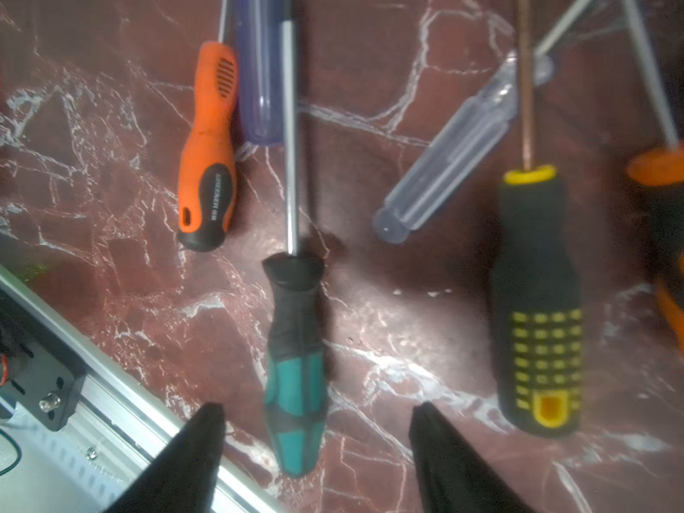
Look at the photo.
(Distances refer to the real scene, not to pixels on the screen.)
distance from the spot at pixel <269, 198> to the spot at pixel <654, 124> ... 14.6 cm
distance from the spot at pixel <138, 118> to the spot at pixel <240, 21> ... 7.5 cm
distance from the spot at pixel <63, 78> to the spot at pixel <293, 419> ... 20.8 cm
